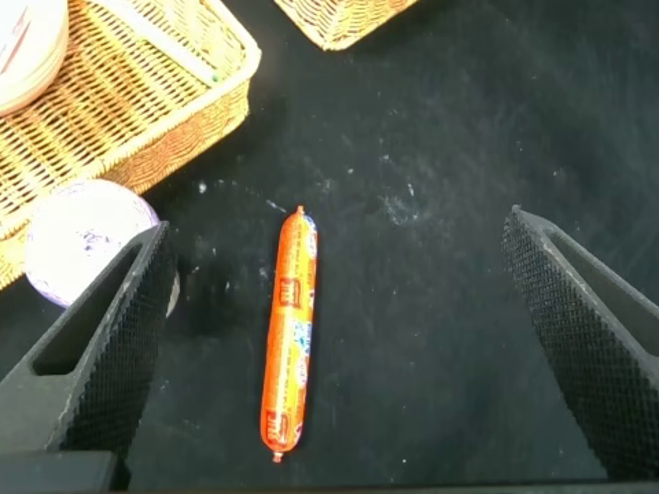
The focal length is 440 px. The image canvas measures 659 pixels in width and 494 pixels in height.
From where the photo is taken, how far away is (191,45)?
1.163ft

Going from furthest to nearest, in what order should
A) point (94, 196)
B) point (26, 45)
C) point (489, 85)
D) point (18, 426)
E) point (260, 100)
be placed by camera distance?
point (489, 85), point (260, 100), point (26, 45), point (94, 196), point (18, 426)

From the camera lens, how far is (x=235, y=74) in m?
0.300

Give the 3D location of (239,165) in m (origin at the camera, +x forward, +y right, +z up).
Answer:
(0.355, -0.073, 0.066)

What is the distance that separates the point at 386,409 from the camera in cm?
33.1

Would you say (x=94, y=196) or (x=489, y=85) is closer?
(x=94, y=196)

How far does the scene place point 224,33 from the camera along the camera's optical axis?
12.50 inches

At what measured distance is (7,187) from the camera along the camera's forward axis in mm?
294

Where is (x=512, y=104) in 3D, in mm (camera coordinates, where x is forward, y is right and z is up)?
(454, 183, 143)

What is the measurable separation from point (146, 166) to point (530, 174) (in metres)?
0.347

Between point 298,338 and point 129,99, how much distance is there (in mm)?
228

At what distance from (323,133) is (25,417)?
1.130 ft

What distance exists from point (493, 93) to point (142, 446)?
0.437 meters

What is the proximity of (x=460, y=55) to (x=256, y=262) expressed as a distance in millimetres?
304

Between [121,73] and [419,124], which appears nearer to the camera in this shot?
[121,73]

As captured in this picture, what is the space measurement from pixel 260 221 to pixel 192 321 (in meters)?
0.092

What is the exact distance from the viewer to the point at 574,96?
0.481 m

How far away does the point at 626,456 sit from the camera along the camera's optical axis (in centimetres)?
8.3

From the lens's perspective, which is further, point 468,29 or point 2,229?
point 468,29

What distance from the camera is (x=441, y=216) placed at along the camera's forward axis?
1.292ft

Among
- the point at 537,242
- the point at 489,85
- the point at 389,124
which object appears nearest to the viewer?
the point at 537,242

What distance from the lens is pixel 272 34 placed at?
402 millimetres

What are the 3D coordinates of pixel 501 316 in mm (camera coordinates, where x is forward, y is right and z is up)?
(380, 144, -58)
